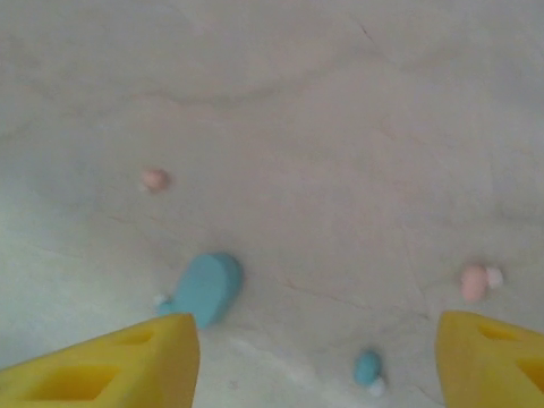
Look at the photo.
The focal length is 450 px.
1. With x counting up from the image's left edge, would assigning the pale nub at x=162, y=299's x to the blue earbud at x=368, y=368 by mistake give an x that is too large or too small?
Too small
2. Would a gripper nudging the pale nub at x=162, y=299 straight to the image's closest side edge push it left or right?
Left
